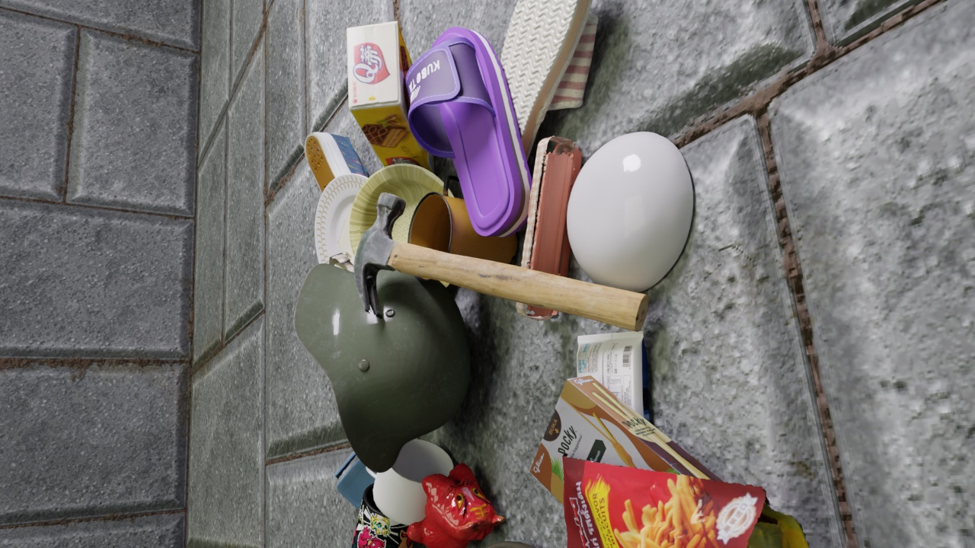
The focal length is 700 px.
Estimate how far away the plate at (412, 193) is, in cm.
94.2
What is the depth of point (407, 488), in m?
0.842
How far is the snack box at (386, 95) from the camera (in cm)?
89.4
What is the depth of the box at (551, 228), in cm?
71.0
